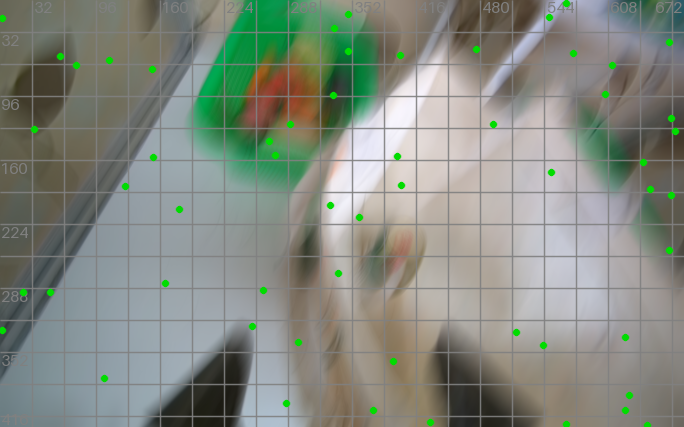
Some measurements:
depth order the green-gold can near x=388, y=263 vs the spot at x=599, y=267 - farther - The green-gold can near x=388, y=263
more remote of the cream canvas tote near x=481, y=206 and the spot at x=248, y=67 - The spot at x=248, y=67
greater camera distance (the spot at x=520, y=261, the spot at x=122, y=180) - The spot at x=122, y=180
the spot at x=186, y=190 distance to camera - 15 inches
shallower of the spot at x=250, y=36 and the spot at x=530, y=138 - The spot at x=530, y=138
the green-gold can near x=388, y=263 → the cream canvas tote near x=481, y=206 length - 5 inches
